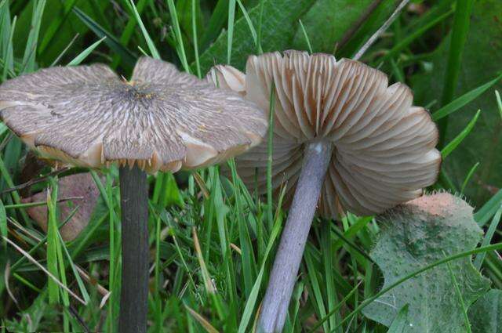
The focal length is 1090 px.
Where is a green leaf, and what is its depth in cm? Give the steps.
Position in the image: (460, 137)
Endpoints: (442, 158), (480, 110)
Size in the image = √((480 − 442)² + (158 − 110)²) = 61 px
True size ≈ 1.2 cm
Depth = focal length × true size ÷ size in the image = 1090 × 1.2 ÷ 61 = 21.4 cm
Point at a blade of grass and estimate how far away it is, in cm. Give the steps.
Position in the image: (242, 236)
Endpoints: (231, 159), (247, 297)
Size in the image = √((247 − 231)² + (297 − 159)²) = 139 px
True size ≈ 2.5 cm
Depth = focal length × true size ÷ size in the image = 1090 × 2.5 ÷ 139 = 19.6 cm
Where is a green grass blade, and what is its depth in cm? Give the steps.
Position in the image: (52, 247)
Endpoints: (52, 187), (52, 303)
Size in the image = 303 − 187 = 116 px
True size ≈ 2.0 cm
Depth = focal length × true size ÷ size in the image = 1090 × 2.0 ÷ 116 = 18.8 cm
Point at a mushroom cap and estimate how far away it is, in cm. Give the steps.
Position in the image: (344, 121)
Endpoints: (212, 68), (435, 179)
Size in the image = √((435 − 212)² + (179 − 68)²) = 249 px
True size ≈ 4.6 cm
Depth = focal length × true size ÷ size in the image = 1090 × 4.6 ÷ 249 = 20.1 cm
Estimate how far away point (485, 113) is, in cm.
25.8
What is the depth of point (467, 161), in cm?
25.9
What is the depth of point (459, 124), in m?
0.261
